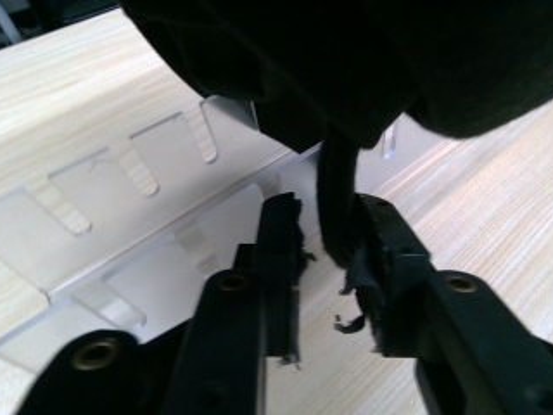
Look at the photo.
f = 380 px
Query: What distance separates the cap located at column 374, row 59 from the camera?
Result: 6.5 cm
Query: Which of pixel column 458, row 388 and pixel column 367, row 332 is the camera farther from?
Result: pixel column 367, row 332
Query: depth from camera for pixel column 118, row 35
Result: 38.8 cm
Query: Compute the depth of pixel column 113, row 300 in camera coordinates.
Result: 14.1 cm
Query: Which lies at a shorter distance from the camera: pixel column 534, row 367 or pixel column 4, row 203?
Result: pixel column 534, row 367
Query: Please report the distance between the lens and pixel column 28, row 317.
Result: 20.4 cm
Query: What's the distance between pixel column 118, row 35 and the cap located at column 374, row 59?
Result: 39.9 cm
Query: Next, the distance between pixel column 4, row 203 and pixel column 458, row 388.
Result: 17.8 cm
